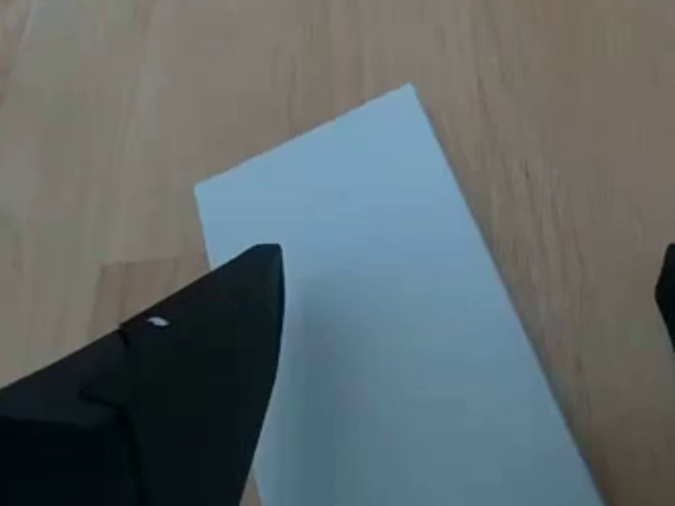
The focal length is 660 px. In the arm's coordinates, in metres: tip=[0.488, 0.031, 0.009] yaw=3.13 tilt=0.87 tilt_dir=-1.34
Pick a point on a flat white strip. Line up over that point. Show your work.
Flat white strip: pixel (401, 328)
Going straight down, the gripper lands at: (480, 291)
Gap right in the picture: about -0.015 m
Gap up in the picture: about -0.005 m
Picture right, in the arm's axes = (cos(yaw), sin(yaw)) = (cos(3.13), sin(3.13)) = (-1.000, 0.012)
Picture up, in the arm's axes = (-sin(yaw), cos(yaw)) = (-0.012, -1.000)
Move = gap right * picture right + gap up * picture up = -0.015 * (-1.000, 0.012) + (-0.005) * (-0.012, -1.000) = (0.015, 0.005) m
New position = tip + move = (0.488, 0.031) + (0.015, 0.005) = (0.503, 0.036) m
Distance to move = sqrt(0.015^2 + 0.005^2) = 0.016 m
Lined up already (within 0.02 m)? 0.016 < 0.02, so yes
